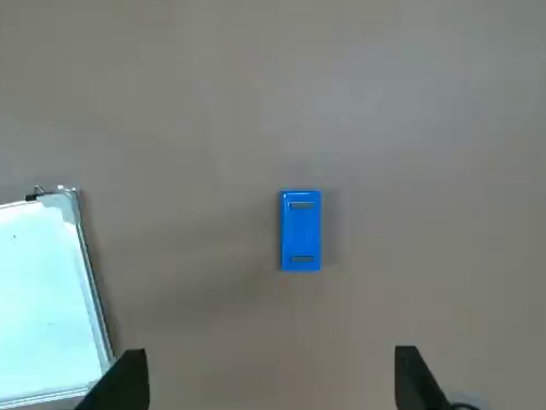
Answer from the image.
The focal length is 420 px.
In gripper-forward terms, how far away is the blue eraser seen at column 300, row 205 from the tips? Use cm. about 39.9 cm
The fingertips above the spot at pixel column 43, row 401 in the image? yes
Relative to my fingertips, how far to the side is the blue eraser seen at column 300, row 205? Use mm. 10 mm to the right
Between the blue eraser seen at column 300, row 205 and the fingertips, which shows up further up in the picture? the blue eraser seen at column 300, row 205
